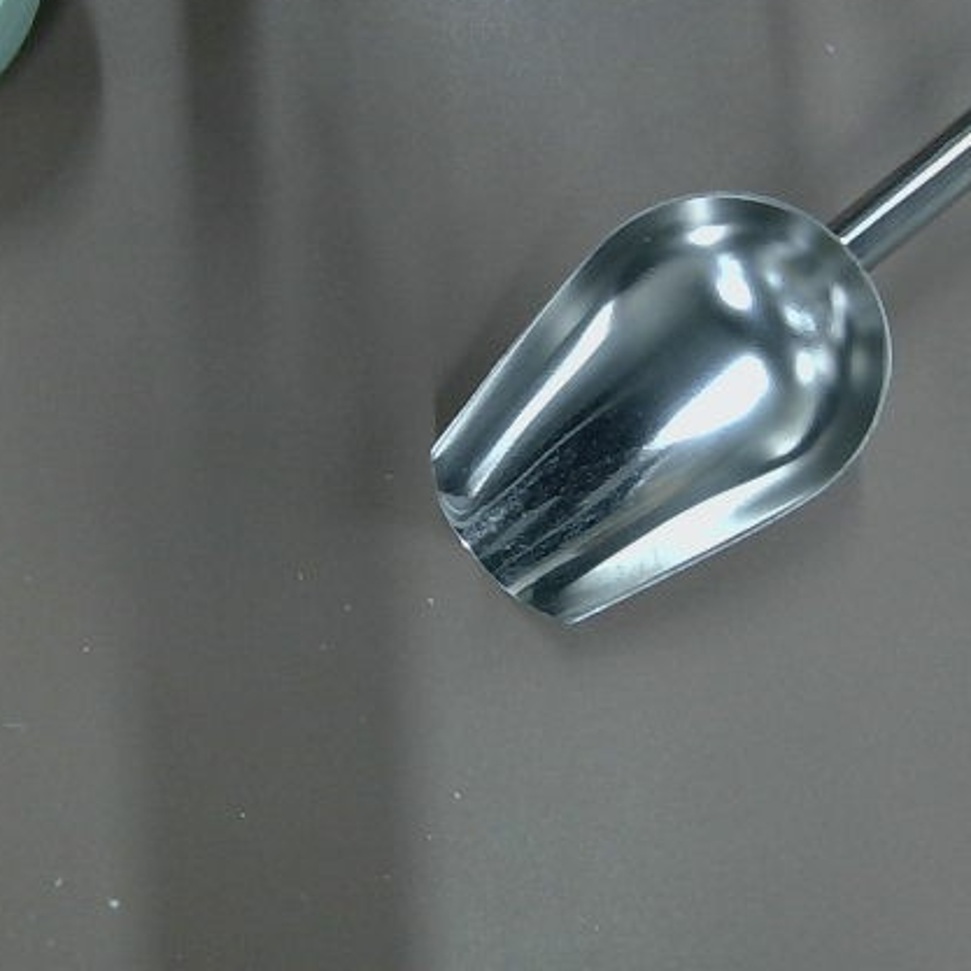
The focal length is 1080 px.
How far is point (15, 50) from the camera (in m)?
0.343
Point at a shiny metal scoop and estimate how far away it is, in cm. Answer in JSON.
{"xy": [667, 413], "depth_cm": 33.3}
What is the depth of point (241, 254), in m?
0.359
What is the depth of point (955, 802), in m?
0.344
